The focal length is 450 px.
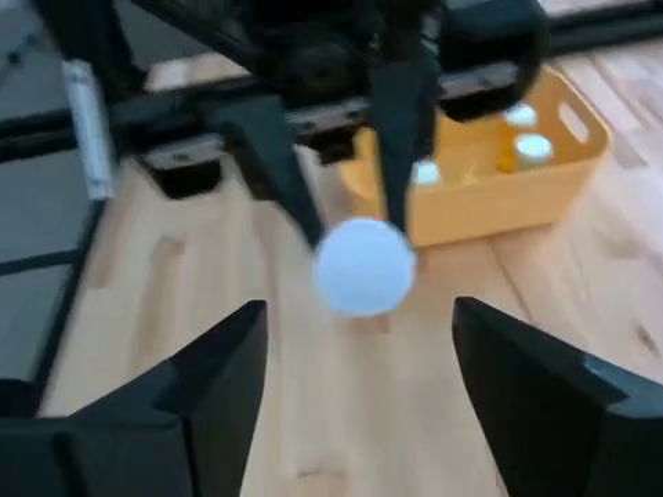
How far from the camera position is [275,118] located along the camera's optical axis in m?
0.174

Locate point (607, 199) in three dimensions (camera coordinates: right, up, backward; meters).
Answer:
(0.238, 0.043, -0.390)

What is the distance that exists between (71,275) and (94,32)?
0.262 metres

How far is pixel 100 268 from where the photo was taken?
42.6 centimetres

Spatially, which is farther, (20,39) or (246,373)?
(20,39)

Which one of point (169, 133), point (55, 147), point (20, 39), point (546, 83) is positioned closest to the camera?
point (169, 133)

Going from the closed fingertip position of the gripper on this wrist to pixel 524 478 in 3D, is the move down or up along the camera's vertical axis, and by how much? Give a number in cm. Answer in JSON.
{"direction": "down", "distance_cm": 2.3}

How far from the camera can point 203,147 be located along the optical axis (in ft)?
0.651

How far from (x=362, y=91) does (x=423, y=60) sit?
31mm

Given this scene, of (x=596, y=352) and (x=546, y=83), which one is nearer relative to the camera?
(x=596, y=352)

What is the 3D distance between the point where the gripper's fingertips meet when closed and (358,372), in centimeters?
22.5

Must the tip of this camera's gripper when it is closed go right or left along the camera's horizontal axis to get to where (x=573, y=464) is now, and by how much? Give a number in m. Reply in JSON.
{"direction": "right", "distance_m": 0.025}

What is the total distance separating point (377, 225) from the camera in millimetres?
121

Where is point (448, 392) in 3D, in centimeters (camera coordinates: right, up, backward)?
(7.8, -9.7, -30.4)

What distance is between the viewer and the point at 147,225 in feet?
1.496

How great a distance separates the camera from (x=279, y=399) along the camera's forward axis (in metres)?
0.317

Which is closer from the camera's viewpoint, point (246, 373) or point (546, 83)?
point (246, 373)

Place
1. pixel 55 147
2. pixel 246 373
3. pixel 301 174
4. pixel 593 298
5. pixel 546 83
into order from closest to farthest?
1. pixel 246 373
2. pixel 301 174
3. pixel 593 298
4. pixel 546 83
5. pixel 55 147

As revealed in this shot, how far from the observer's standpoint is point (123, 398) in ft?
0.202

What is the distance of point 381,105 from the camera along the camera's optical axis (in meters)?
0.173

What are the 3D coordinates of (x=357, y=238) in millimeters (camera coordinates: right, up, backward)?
(7, 3, -121)

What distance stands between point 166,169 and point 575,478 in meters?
0.197

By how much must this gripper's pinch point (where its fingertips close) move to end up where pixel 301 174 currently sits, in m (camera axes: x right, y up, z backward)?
(-0.021, 0.046, -0.064)

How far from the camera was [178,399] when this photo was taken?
0.061 metres

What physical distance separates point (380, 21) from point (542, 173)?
0.624 feet

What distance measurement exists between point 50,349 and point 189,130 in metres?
0.282

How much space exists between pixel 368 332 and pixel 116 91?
410mm
